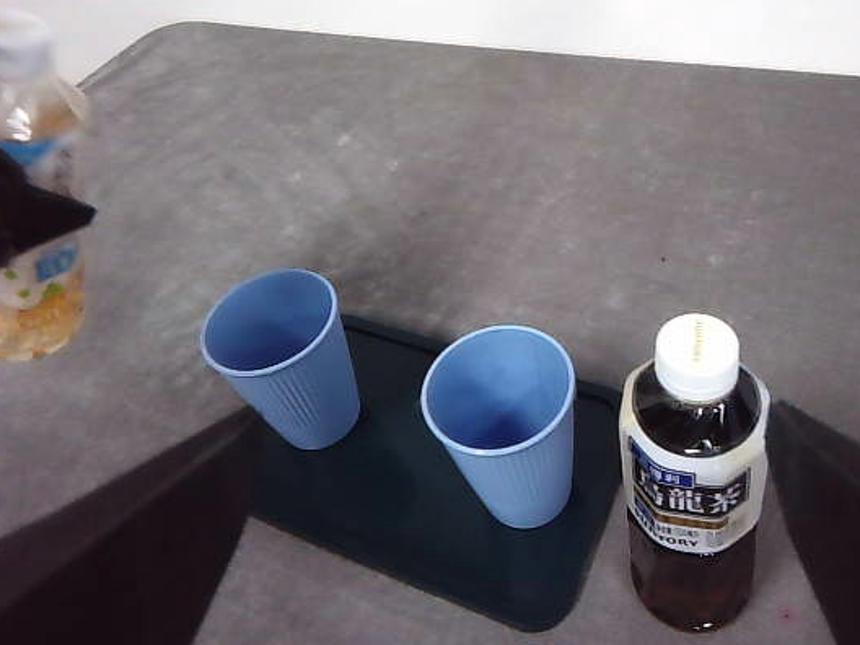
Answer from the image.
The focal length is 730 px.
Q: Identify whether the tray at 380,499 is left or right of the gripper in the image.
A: Left
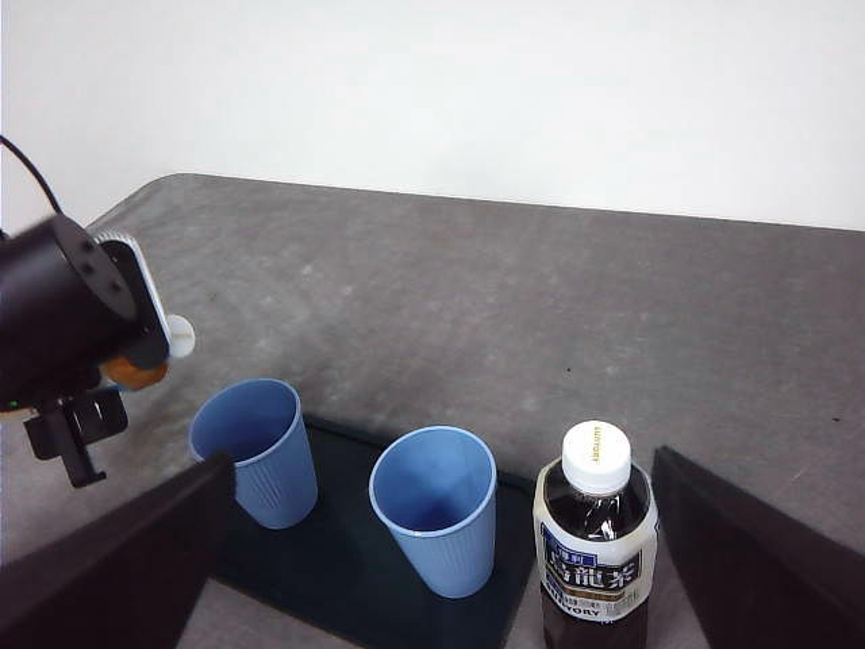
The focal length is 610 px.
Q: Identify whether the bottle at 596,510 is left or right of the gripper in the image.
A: Right
